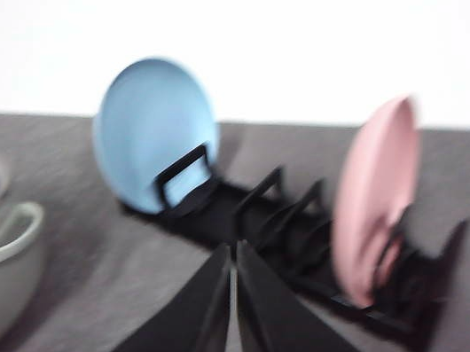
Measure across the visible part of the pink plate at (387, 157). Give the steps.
Real size ≈ 18.3 cm
Opposite edges: (348, 297), (400, 98)
Size in pixels = sqrt((400 - 348)^2 + (297 - 98)^2) = 206 px
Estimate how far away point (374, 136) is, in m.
0.321
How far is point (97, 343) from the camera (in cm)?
39.2
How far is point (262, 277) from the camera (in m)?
0.101
